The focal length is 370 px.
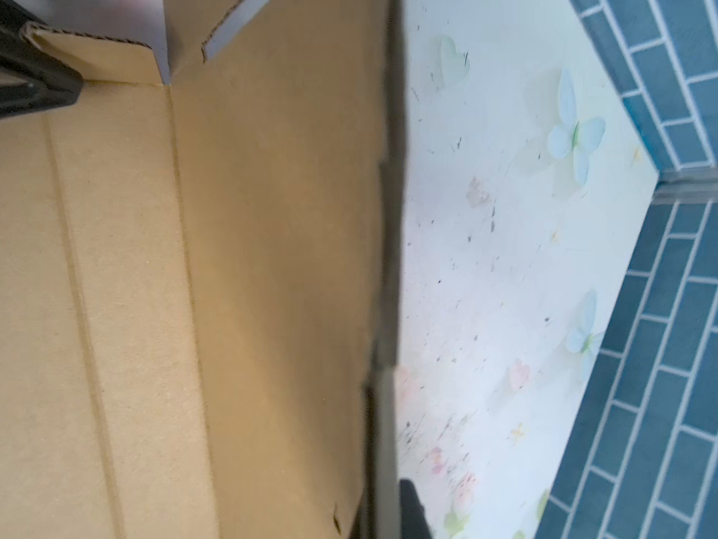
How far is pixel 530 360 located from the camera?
41.1cm

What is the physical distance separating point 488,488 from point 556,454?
13.1 centimetres

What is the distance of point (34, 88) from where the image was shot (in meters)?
0.153

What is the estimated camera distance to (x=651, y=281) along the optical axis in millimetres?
538

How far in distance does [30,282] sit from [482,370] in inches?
13.62

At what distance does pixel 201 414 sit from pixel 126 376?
0.045m

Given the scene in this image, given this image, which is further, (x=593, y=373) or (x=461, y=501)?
(x=593, y=373)

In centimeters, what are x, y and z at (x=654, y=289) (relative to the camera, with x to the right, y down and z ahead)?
(44.2, 2.8, 53.0)

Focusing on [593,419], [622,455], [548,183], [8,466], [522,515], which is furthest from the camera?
[593,419]

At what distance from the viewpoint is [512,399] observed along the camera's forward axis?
0.400 m

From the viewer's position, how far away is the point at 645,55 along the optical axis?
0.423m

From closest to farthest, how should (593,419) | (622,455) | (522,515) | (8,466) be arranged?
(8,466), (522,515), (622,455), (593,419)

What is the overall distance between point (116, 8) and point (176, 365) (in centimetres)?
17.2

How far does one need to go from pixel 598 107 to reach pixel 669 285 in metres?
0.278

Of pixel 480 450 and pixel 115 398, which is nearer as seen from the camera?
pixel 115 398

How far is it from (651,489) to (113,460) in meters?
0.570

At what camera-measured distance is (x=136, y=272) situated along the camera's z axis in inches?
8.05

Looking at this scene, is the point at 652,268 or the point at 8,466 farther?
the point at 652,268

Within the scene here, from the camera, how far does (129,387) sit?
0.208 metres

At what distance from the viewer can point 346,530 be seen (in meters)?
0.122

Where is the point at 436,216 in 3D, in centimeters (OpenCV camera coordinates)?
(6.8, -4.1, 31.8)

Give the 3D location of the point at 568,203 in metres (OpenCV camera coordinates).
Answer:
(0.240, -0.069, 0.415)

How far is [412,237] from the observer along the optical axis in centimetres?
30.6
